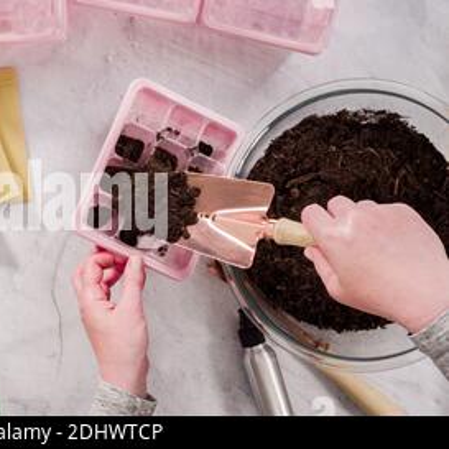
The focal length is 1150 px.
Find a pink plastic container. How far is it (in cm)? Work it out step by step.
Position in the image: (145, 127)
Endpoints: (119, 254), (183, 97)
Apparent size = √((183 − 119)² + (254 − 97)²) = 170 px
Real size ≈ 17.5 cm
Distance = focal length × real size / apparent size = 1150 × 17.5 / 170 = 118.4 cm
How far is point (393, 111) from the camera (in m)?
1.183
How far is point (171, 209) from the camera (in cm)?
114.7
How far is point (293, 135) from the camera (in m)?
1.177
